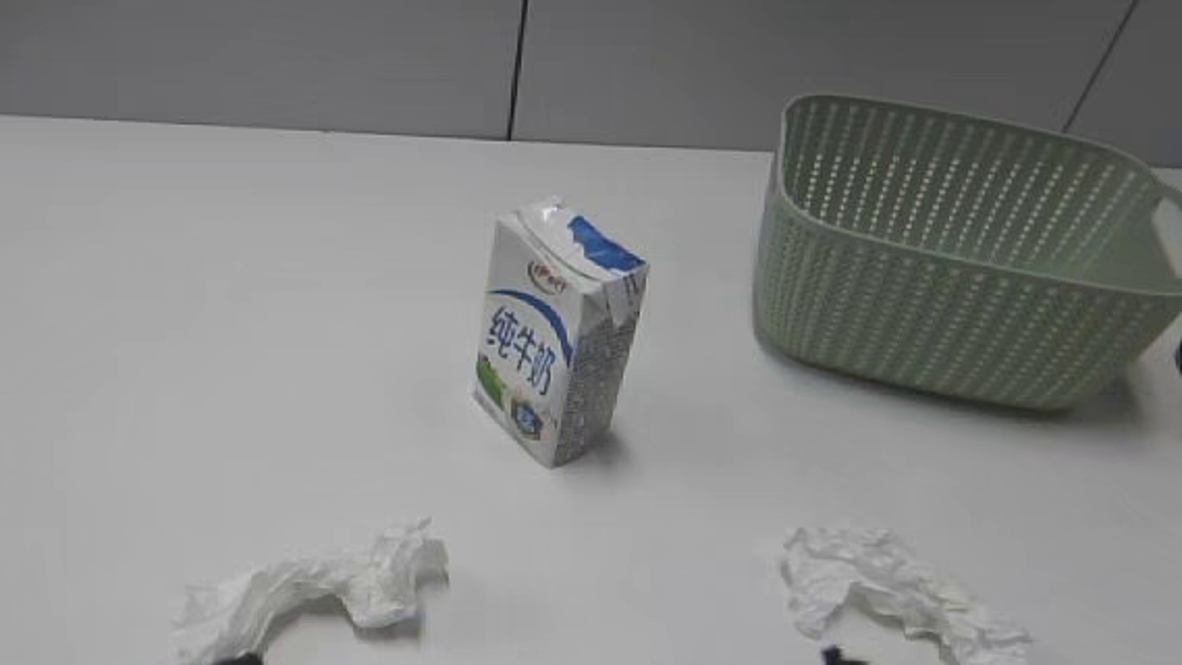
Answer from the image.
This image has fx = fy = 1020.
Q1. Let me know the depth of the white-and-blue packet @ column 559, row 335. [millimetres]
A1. Its depth is about 427 millimetres.

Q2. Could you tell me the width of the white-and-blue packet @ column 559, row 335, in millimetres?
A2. roughly 69 millimetres

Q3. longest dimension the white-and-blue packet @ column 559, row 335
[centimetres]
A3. Estimated 11 centimetres.

